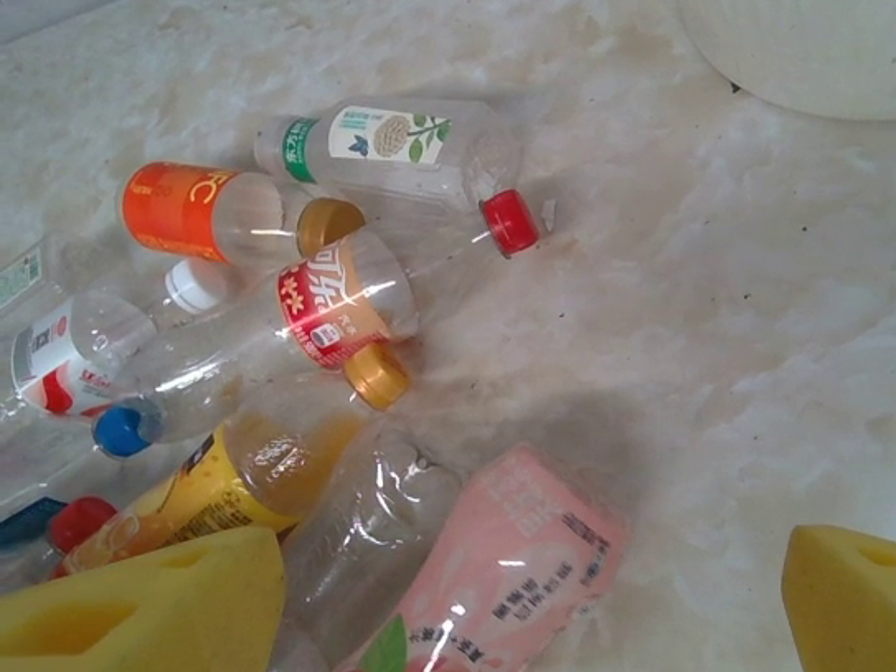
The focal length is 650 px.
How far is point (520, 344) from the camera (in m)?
0.33
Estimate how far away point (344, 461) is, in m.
0.31
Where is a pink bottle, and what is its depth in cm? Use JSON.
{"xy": [525, 552], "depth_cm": 23.2}
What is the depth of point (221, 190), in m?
0.37
